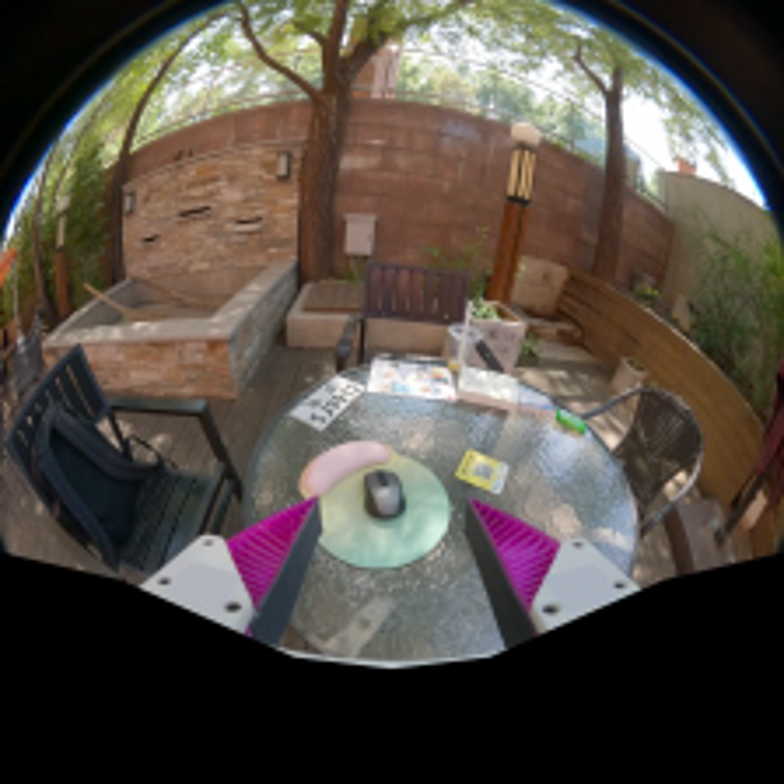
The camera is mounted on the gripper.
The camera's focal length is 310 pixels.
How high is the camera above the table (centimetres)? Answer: 41.6 cm.
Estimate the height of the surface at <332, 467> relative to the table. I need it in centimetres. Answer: 2.2 cm.
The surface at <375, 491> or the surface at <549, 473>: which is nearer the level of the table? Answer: The surface at <549, 473>.
